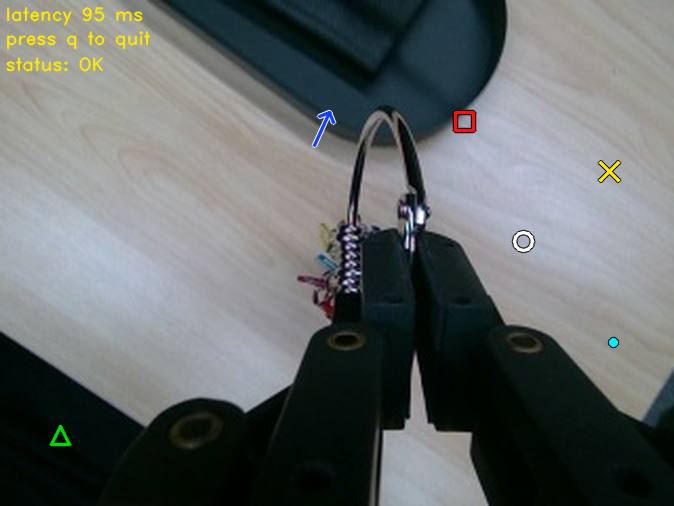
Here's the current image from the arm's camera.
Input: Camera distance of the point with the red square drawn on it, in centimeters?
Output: 31.4cm
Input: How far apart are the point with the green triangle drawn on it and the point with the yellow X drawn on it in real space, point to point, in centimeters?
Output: 45.1cm
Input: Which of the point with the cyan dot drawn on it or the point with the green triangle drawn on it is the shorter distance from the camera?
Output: the point with the cyan dot drawn on it
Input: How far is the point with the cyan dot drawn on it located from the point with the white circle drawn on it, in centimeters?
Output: 9.8cm
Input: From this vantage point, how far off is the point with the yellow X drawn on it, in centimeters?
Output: 31.4cm
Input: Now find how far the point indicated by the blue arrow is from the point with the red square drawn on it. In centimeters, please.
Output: 9.4cm
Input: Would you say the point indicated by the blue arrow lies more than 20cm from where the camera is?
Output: yes
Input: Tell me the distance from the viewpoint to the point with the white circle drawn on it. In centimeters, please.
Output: 31.3cm
